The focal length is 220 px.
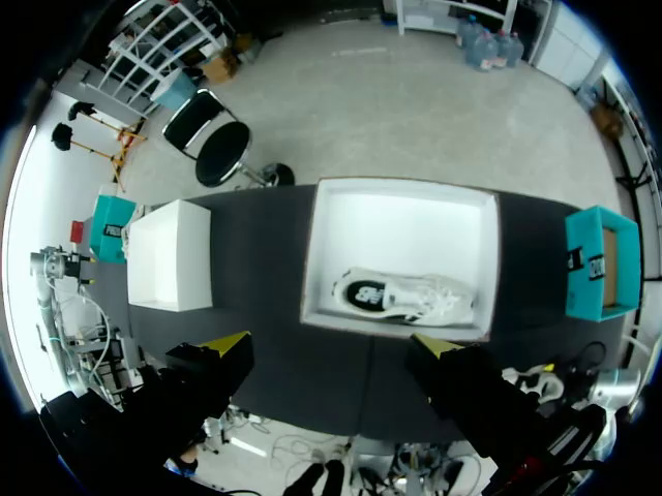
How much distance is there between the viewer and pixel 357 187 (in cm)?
45.0

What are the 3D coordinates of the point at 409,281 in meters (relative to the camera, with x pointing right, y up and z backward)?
(0.142, -0.051, -0.389)

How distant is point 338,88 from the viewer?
54.55 inches

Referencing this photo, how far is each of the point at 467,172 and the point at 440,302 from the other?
1.152 meters

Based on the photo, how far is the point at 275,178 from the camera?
55.70 inches

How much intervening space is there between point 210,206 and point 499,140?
1753 millimetres

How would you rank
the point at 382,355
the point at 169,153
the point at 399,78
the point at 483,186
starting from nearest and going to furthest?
the point at 382,355
the point at 483,186
the point at 399,78
the point at 169,153

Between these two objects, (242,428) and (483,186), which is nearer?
(483,186)

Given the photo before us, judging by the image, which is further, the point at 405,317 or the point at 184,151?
the point at 184,151

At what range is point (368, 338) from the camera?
0.472m

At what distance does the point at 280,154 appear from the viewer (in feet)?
4.730

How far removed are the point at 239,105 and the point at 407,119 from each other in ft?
5.125

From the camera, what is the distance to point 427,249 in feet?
1.488

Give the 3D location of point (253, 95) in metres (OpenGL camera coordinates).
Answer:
(-0.764, 1.537, -1.599)

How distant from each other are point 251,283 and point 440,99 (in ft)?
5.625

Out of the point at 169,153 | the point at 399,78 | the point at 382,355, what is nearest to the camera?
the point at 382,355

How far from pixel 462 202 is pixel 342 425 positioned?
64.9 centimetres

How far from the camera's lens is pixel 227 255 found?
0.582m

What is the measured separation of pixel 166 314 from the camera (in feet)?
2.124

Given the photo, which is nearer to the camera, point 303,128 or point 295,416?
point 295,416

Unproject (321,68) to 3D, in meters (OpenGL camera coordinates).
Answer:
(-0.108, 1.694, -1.454)

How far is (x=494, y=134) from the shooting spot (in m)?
1.058

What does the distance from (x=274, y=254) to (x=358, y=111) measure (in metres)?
1.338
